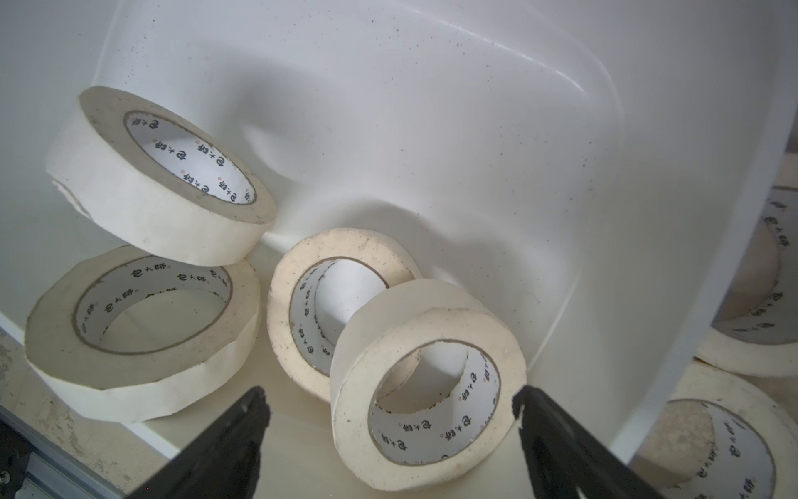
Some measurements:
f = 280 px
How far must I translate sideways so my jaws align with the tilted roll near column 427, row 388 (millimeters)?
About 25 millimeters to the right, I think.
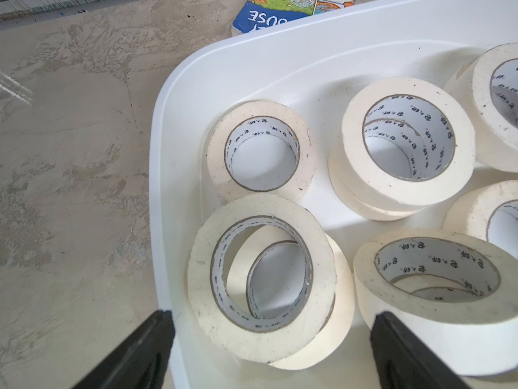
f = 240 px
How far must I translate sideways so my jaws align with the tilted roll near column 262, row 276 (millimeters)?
About 17 millimeters to the left, I think.
